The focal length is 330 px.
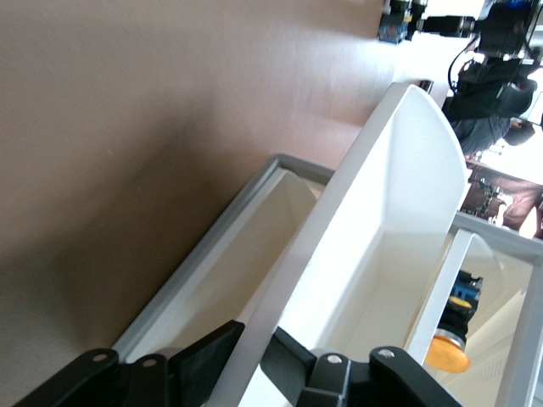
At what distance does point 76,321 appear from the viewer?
25.2cm

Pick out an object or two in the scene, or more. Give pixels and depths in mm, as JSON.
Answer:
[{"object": "lip", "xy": [288, 287], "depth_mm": 145}]

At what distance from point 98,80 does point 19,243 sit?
0.108 m

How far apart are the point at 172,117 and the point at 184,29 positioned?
61 millimetres

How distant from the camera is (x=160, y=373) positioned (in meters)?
0.102

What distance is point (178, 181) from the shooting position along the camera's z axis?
0.280 meters

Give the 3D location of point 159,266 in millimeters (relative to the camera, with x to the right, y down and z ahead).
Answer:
(-106, 55, 303)

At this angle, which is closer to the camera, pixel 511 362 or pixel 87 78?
pixel 87 78

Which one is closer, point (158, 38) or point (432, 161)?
point (158, 38)

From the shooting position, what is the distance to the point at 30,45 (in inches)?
6.36

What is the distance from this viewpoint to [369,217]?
28.0 cm

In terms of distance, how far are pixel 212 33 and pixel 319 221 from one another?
0.579 feet

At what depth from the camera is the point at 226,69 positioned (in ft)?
0.898

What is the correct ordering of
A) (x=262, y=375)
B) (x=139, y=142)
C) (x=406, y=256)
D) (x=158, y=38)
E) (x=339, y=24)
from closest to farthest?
(x=262, y=375), (x=158, y=38), (x=139, y=142), (x=406, y=256), (x=339, y=24)

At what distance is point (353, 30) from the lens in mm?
427

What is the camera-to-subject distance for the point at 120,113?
0.702 ft

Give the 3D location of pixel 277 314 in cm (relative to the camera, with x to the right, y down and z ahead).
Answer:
(0.2, 4.5, 13.8)

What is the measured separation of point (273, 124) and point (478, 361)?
0.327 metres
